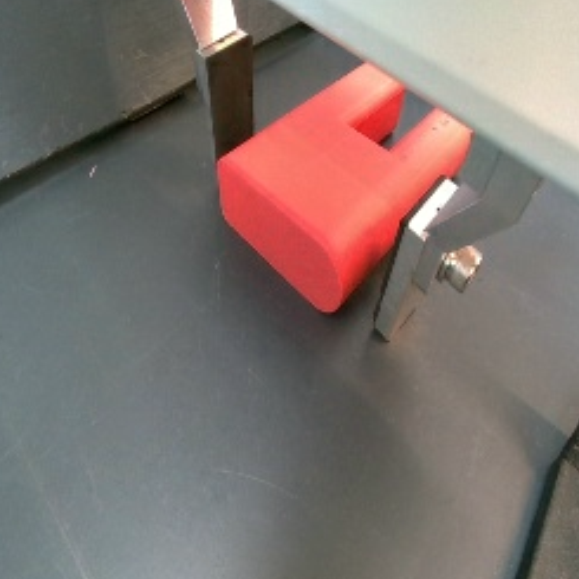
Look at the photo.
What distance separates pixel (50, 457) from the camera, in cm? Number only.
10.3

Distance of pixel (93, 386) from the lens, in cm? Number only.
11.5

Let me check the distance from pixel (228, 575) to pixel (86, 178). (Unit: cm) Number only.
14.5

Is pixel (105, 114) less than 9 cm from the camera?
No

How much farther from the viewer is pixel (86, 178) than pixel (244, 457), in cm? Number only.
6.4

